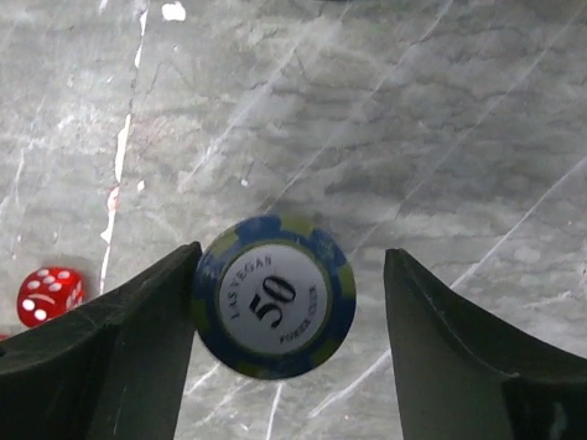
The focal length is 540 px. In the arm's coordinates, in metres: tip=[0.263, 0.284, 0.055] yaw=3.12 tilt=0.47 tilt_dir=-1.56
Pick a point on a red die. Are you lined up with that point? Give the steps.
Red die: pixel (52, 288)
Where the gripper would land: (291, 257)
Offset right in the image ~ -0.088 m
Offset up in the image ~ -0.032 m
Image right, in the arm's axes = (cos(yaw), sin(yaw)) = (cos(3.12), sin(3.12)) = (-1.000, 0.022)
Image up, in the arm's axes = (-sin(yaw), cos(yaw)) = (-0.022, -1.000)
Move = offset right * image right + offset up * image up = -0.088 * (-1.000, 0.022) + (-0.032) * (-0.022, -1.000) = (0.089, 0.030) m
Target = tip + move = (0.263, 0.284) + (0.089, 0.030) = (0.352, 0.314) m
Length of the move = sqrt(0.089**2 + 0.030**2) = 0.094 m
Lined up (within 0.02 m)? 0.094 >= 0.02, so no
